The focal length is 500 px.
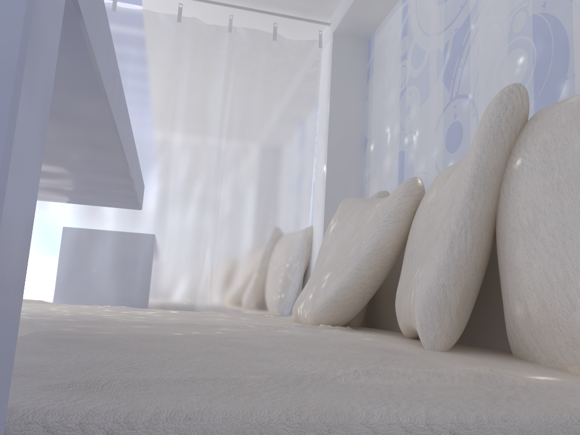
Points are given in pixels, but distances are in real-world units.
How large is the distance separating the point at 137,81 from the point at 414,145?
1359 millimetres

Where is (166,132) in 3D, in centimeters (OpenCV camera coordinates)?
(-60, -41, 244)

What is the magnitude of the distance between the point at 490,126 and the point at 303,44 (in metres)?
1.92

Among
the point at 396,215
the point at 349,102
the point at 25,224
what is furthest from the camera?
the point at 349,102

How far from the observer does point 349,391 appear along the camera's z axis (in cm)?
46

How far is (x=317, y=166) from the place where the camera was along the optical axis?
271cm

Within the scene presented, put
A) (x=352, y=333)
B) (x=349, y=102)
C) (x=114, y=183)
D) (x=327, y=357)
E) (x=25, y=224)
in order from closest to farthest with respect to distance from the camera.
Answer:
(x=25, y=224) → (x=327, y=357) → (x=114, y=183) → (x=352, y=333) → (x=349, y=102)

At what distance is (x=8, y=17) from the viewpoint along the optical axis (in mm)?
264

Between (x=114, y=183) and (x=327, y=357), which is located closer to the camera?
(x=327, y=357)

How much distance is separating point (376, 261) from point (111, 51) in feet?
3.22

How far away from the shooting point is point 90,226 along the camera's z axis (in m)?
2.29

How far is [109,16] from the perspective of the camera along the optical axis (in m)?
2.45

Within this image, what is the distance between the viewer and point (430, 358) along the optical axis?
0.76 meters

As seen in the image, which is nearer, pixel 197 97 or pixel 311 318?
pixel 311 318

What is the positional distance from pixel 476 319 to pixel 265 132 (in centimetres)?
163

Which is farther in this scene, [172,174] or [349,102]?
[349,102]

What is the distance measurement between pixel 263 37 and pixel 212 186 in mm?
843

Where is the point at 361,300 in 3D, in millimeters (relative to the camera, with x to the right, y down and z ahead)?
(197, 230, 1392)

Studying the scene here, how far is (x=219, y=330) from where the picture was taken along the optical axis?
1045 mm

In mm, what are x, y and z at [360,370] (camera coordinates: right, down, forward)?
(75, 163, 534)

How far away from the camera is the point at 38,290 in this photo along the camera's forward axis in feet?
7.18

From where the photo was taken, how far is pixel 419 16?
6.96 ft

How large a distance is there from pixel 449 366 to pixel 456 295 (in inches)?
8.9
